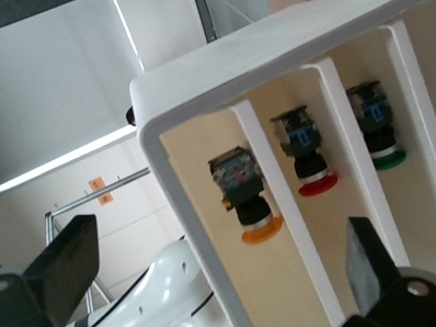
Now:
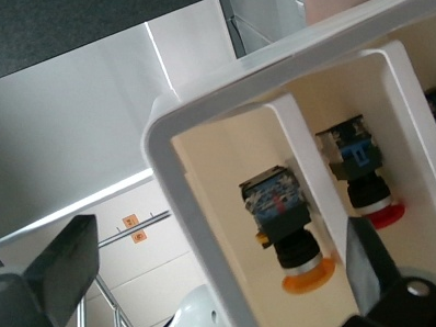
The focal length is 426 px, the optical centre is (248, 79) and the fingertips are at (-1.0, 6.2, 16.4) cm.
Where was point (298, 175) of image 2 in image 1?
[254, 156]
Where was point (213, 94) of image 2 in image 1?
[190, 102]
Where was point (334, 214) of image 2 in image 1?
[279, 186]
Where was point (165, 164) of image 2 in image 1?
[156, 155]
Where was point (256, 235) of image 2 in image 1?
[222, 201]
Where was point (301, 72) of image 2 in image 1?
[256, 84]
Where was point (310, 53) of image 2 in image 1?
[262, 70]
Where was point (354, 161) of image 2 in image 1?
[299, 143]
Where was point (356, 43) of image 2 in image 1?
[297, 61]
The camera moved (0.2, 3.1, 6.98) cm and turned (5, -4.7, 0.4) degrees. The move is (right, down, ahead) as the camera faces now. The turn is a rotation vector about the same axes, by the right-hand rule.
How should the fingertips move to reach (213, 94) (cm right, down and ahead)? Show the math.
In image 1: (190, 102)
Lens distortion: small
Without the rotation = (190, 102) rotated by (-5, 4.7, -0.4) degrees = (225, 140)
Shift in y = 140 - 94 = 46 px
Pixels from centre = 140 - 79 = 61 px
Depth = (focal length × move down - pixels from centre × move ahead) / shift = (426 × 3.1 - 61 × 6.98) / 46 = (1320.6 - 425.78) / 46 = 894.82 / 46 = 19.5 cm
Right of the camera = (x - centre x) × depth / focal length = (213 - 248) × 19.5 / 426 = -1.6 cm
Down from the camera = (y - centre y) × depth / focal length = (94 - 79) × 19.5 / 426 = 0.7 cm
Offset = (right, down, depth) - fingertips = (-1.6, 0.7, 19.5) - (-1.0, 6.2, 16.4) = (-0.6, -5.5, 3.1) cm
Would closing now pinch that exact spot? no
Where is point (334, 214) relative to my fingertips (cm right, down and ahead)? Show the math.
In image 1: (279, 186)
Lens distortion: small, but the point shifts too little to triangulate reliably
Depth by eye ≈ 21.6 cm
Right of the camera = (x - centre x) × depth / focal length = (334 - 248) × 21.6 / 426 = 4.4 cm
Down from the camera = (y - centre y) × depth / focal length = (214 - 79) × 21.6 / 426 = 6.8 cm
Offset = (right, down, depth) - fingertips = (4.4, 6.8, 21.6) - (-1.0, 6.2, 16.4) = (5.4, 0.6, 5.2) cm
Would closing now pinch that exact spot? no
